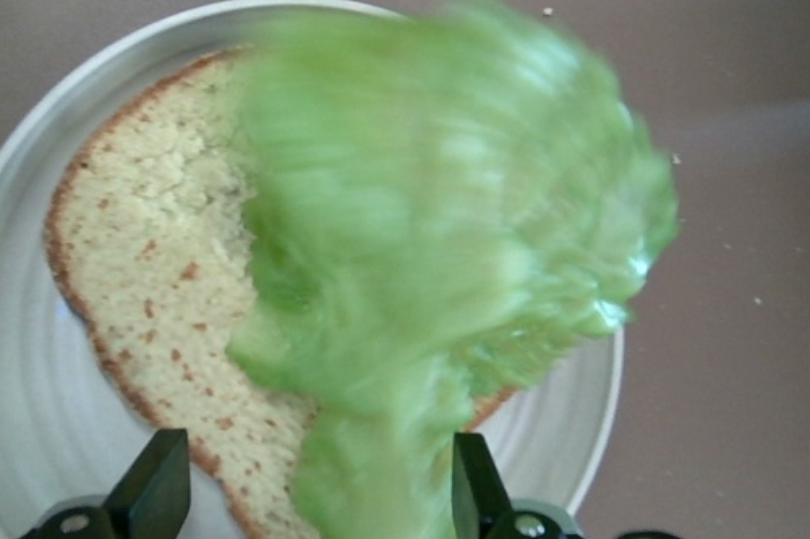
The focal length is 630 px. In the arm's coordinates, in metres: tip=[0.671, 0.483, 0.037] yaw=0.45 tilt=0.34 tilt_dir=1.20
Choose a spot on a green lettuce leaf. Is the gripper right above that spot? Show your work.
Green lettuce leaf: at (441, 232)
Spot straight below the gripper: (324, 460)
Error right in the picture: about 0.027 m
Error up in the picture: about 0.057 m
Picture right, in the arm's axes = (cos(yaw), sin(yaw)) = (cos(0.45), sin(0.45)) = (0.900, 0.435)
Picture up, in the arm's axes = (-sin(yaw), cos(yaw)) = (-0.435, 0.900)
Move = error right * picture right + error up * picture up = 0.027 * (0.900, 0.435) + 0.057 * (-0.435, 0.900) = (0.000, 0.063) m
Goal = tip + move = (0.671, 0.483) + (0.000, 0.063) = (0.671, 0.546) m
Distance to move = sqrt(0.000^2 + 0.063^2) = 0.063 m
Lined up (within 0.02 m)? 0.063 >= 0.02, so no
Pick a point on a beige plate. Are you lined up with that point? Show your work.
Beige plate: at (5, 376)
Spot straight below the gripper: (324, 460)
Error right in the picture: about -0.084 m
Error up in the picture: about 0.022 m
Picture right, in the arm's axes = (cos(yaw), sin(yaw)) = (cos(0.45), sin(0.45)) = (0.900, 0.435)
Picture up, in the arm's axes = (-sin(yaw), cos(yaw)) = (-0.435, 0.900)
Move = error right * picture right + error up * picture up = -0.084 * (0.900, 0.435) + 0.022 * (-0.435, 0.900) = (-0.085, -0.017) m
Goal = tip + move = (0.671, 0.483) + (-0.085, -0.017) = (0.586, 0.466) m
Distance to move = sqrt((-0.085)^2 + (-0.017)^2) = 0.087 m
Lined up (within 0.02 m)? 0.087 >= 0.02, so no
